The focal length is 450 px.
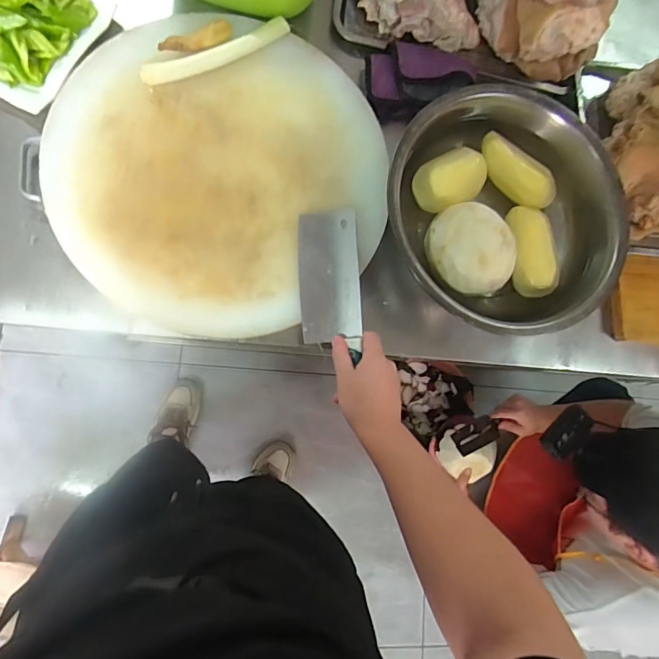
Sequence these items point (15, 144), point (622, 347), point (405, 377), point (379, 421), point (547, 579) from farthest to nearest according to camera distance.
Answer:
point (405, 377), point (547, 579), point (622, 347), point (15, 144), point (379, 421)

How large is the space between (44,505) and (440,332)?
1218mm

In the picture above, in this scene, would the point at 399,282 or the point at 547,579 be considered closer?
the point at 399,282

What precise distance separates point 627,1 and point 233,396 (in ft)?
4.29

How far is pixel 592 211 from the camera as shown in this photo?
69.3 cm

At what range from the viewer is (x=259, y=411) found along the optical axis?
140.6 centimetres

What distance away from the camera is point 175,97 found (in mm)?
626

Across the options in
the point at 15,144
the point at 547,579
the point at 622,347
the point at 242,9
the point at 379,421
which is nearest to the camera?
the point at 379,421

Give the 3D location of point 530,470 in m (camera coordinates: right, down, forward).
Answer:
(0.511, 0.358, 1.152)

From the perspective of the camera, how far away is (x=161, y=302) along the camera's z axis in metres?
0.60

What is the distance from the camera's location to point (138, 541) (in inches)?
15.66

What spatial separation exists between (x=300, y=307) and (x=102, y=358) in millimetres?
975

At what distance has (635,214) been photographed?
691 mm

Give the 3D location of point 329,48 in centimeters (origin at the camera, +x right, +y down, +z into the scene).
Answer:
(0.1, -46.7, 75.5)

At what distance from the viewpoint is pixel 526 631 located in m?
0.34

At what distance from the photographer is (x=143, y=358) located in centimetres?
135.1

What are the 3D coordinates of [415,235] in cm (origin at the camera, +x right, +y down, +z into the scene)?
(12.9, -14.1, 67.8)

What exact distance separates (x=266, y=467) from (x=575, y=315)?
989mm

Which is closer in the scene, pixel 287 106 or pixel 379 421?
pixel 379 421

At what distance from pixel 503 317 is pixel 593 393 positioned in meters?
0.78

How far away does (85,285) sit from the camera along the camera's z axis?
1.957 ft

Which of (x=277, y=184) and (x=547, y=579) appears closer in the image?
(x=277, y=184)

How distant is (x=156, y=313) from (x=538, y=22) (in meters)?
0.71
